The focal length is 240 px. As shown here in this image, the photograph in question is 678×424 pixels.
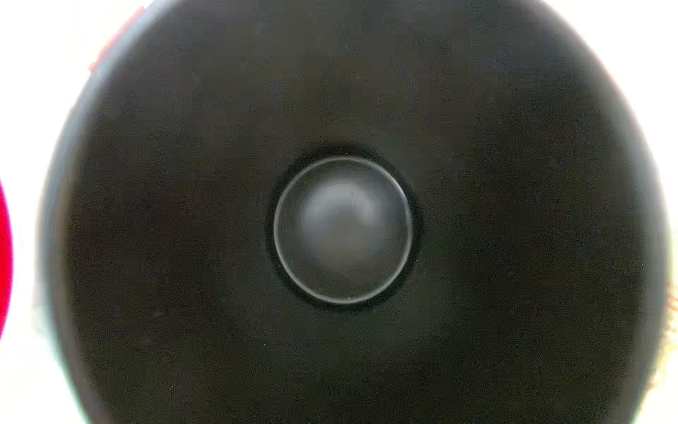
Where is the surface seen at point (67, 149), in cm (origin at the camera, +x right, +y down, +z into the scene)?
(-3.8, -1.0, 3.4)

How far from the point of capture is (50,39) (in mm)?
132

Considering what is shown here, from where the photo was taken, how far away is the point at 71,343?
32mm

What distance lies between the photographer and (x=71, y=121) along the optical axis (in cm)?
3.5

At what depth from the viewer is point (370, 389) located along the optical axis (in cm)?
7.0

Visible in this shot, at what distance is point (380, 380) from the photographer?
7.4cm

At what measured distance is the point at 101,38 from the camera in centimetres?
13.1

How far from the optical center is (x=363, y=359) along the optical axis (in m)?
0.079

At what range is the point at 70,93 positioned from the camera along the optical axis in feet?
0.440

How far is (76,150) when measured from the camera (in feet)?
0.113

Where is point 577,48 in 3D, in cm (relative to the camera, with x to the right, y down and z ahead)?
(3.8, -2.6, 3.7)

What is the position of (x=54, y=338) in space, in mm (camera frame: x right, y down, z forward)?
(-37, 14, 31)
